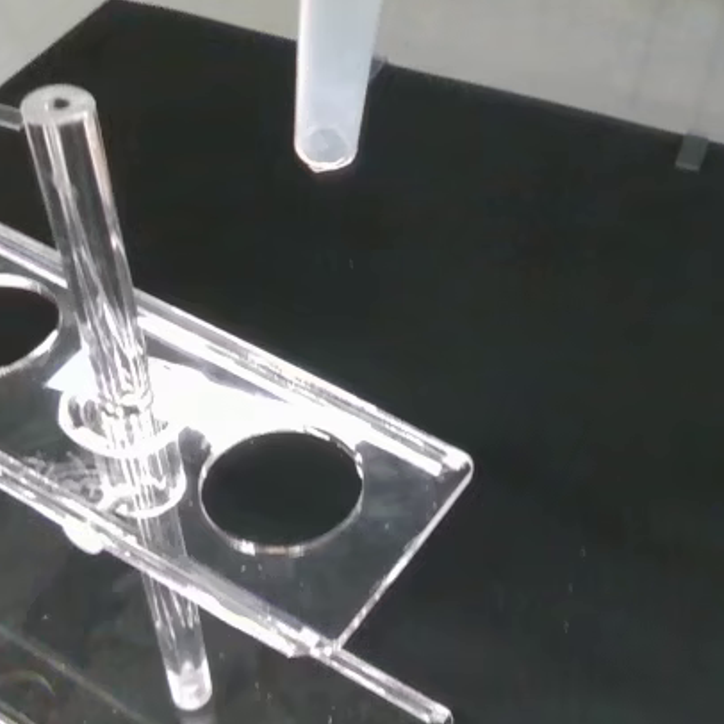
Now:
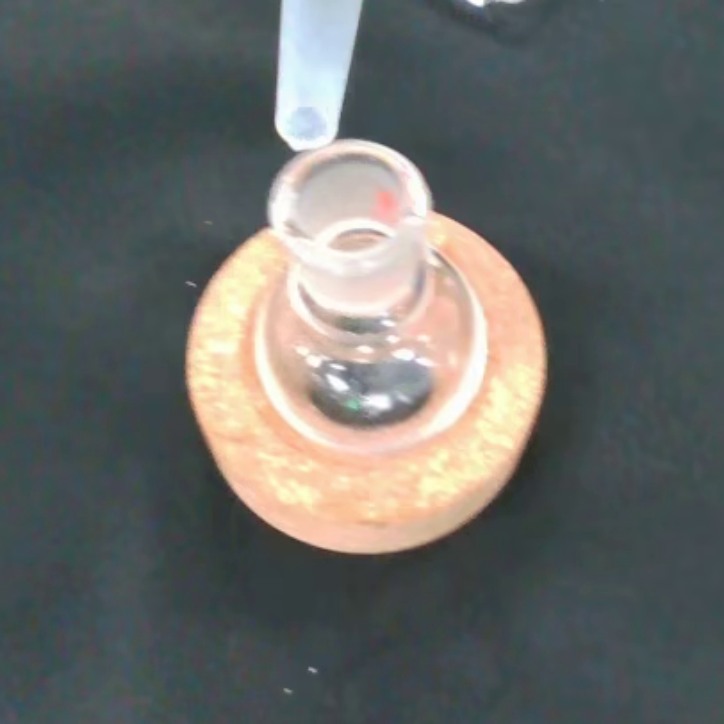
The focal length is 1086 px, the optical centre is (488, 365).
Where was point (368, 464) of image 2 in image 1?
out of view
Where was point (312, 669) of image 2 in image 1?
out of view
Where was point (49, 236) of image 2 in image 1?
out of view
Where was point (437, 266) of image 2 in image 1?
out of view
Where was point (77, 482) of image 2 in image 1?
out of view
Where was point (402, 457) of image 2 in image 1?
out of view
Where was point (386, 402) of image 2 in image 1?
out of view
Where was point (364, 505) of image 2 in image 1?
out of view
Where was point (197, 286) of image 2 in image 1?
out of view
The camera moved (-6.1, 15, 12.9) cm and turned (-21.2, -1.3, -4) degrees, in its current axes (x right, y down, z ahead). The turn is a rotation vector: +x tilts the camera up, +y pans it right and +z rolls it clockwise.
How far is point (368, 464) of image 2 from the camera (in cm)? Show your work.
Match in image 1: out of view, so can't triangulate
Depth ~ 23.5 cm
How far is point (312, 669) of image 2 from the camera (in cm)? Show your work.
Match in image 1: out of view, so can't triangulate
Depth ~ 24.5 cm
